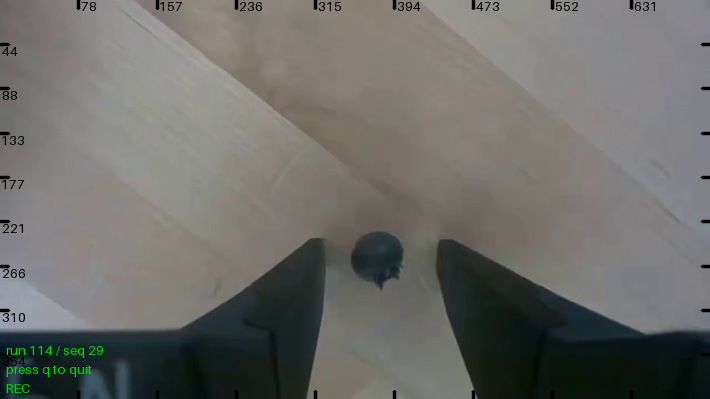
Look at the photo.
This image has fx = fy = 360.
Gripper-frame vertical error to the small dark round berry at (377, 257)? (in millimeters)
6 up
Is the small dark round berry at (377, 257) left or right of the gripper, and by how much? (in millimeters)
4 to the left
